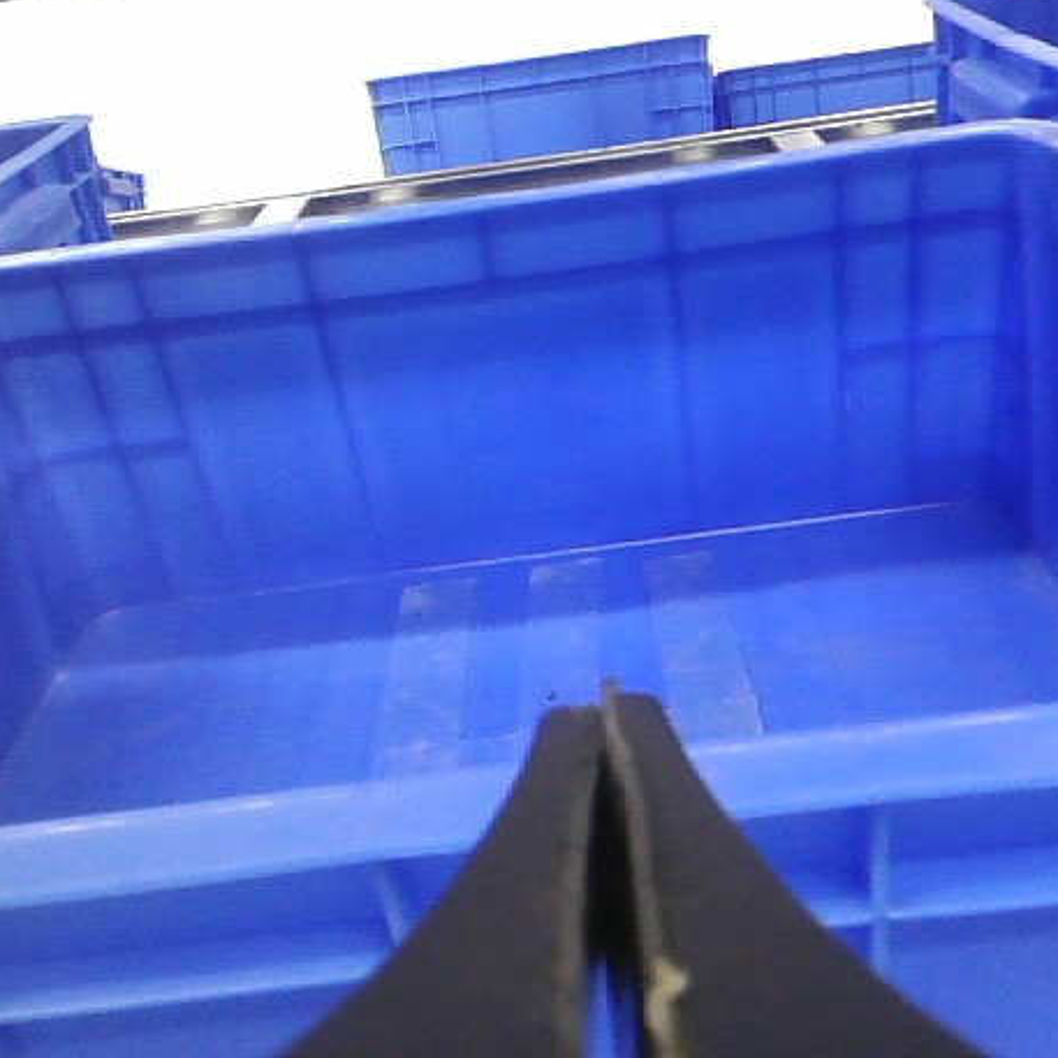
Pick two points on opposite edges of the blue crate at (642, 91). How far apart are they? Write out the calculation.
Real size ~ 39.2 cm
Edge pixels: (379, 129), (711, 82)
Size in the image = sqrt((711 - 379)**2 + (129 - 82)**2) = 335 px
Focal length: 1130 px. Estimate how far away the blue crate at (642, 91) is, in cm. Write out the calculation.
Depth = focal length * real size / size in the image = 1130 * 39.2 / 335 = 132.2 cm
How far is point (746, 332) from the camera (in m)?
0.444
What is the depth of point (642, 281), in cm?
43.2
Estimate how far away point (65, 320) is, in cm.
43.3
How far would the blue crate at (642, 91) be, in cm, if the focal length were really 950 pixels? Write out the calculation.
Depth = focal length * real size / size in the image = 950 * 39.2 / 335 = 111.2 cm
